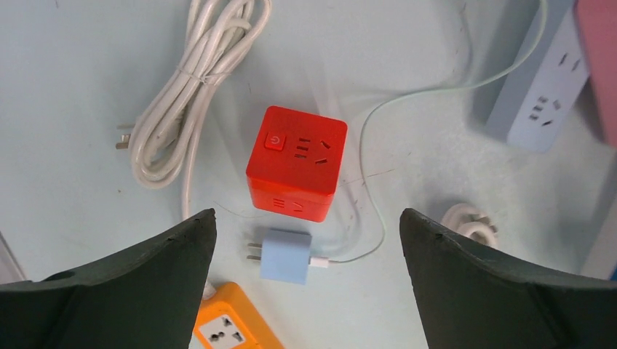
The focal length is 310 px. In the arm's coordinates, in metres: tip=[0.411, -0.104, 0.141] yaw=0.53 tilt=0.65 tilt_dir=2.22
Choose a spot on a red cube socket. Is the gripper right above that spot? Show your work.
Red cube socket: at (297, 163)
Spot straight below the gripper: (315, 185)
Gap right in the picture ≈ -0.013 m
Gap up in the picture ≈ 0.012 m
Picture right, in the arm's axes = (cos(yaw), sin(yaw)) = (cos(0.53), sin(0.53)) = (0.863, 0.506)
Picture up, in the arm's axes = (-sin(yaw), cos(yaw)) = (-0.506, 0.863)
Move = gap right × picture right + gap up × picture up = -0.013 × (0.863, 0.506) + 0.012 × (-0.506, 0.863) = (-0.017, 0.004) m
Target = tip + move = (0.411, -0.104) + (-0.017, 0.004) = (0.394, -0.100) m
Distance to move = √((-0.017)² + 0.004²) = 0.017 m
Lined up (within 0.02 m)? 0.017 < 0.02, so yes
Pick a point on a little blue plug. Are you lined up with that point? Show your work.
Little blue plug: at (286, 256)
Spot straight below the gripper: (315, 185)
Gap right in the picture ≈ -0.029 m
Gap up in the picture ≈ -0.078 m
Picture right, in the arm's axes = (cos(yaw), sin(yaw)) = (cos(0.53), sin(0.53)) = (0.863, 0.506)
Picture up, in the arm's axes = (-sin(yaw), cos(yaw)) = (-0.506, 0.863)
Move = gap right × picture right + gap up × picture up = -0.029 × (0.863, 0.506) + (-0.078) × (-0.506, 0.863) = (0.014, -0.082) m
Target = tip + move = (0.411, -0.104) + (0.014, -0.082) = (0.425, -0.186) m
Distance to move = √(0.014² + (-0.082)²) = 0.083 m
Lined up (within 0.02 m)? 0.083 ≥ 0.02, so no
